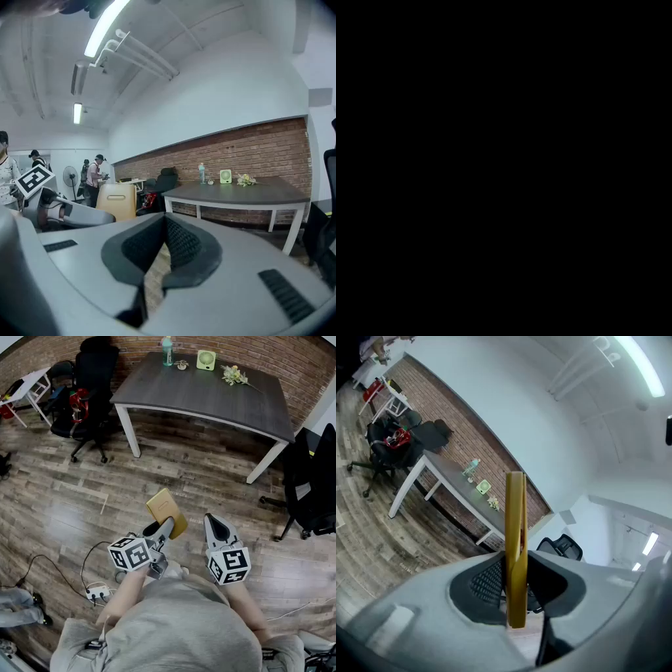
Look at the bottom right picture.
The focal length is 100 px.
Query: For this image, determine the depth of the calculator near (516,546). Tell me briefly.
Result: The camera is 0.09m from the calculator near (516,546).
Query: Please report the distance between the lens and the surface at (545,527). Tell me briefly.
Result: It's 1.63m away.
Query: Compute the depth of the surface at (511,441) in camera coordinates. Tell me briefly.
Result: The surface at (511,441) sits about 1.27m away.
Query: Is the surface at (513,424) in front of the surface at (582,526), as seen from the camera?
Result: Yep.
Query: Out of the surface at (580,541) and the surface at (510,535), which is closer in? Tell me briefly.
Result: The closer one is the surface at (510,535).
Query: what is distance of the surface at (482,471) to the camera
Tell me briefly.
Result: Maybe 1.45m.
